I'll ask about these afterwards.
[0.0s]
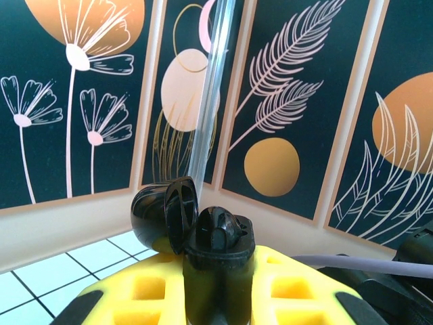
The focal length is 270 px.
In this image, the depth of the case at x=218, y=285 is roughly 7.2 cm.
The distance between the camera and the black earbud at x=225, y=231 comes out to 7.6 cm.
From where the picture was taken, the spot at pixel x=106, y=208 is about 68.2 cm away.
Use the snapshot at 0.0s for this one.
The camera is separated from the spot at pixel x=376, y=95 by 64.8 cm.
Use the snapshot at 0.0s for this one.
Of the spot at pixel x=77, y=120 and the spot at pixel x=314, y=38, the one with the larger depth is the spot at pixel x=314, y=38.
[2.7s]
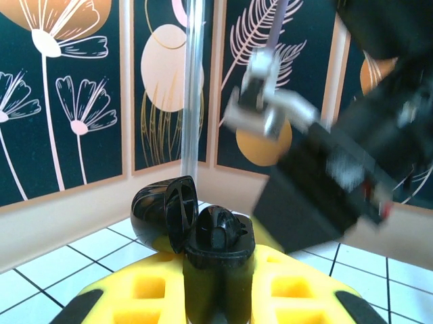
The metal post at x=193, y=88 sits 87.0 cm from the camera.
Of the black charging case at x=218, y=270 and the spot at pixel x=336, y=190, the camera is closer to the black charging case at x=218, y=270.
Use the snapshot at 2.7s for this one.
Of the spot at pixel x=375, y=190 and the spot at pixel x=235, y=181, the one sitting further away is the spot at pixel x=235, y=181.
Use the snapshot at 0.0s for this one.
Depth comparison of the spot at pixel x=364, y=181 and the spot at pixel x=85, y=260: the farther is the spot at pixel x=364, y=181.
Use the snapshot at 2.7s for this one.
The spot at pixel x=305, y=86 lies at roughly 70.9 cm from the camera.
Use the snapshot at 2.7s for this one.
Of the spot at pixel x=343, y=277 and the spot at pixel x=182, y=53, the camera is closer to the spot at pixel x=343, y=277.
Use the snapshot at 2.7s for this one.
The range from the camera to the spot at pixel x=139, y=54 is 69.3 cm.
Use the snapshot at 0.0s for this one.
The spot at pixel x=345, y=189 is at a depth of 70.0 cm.
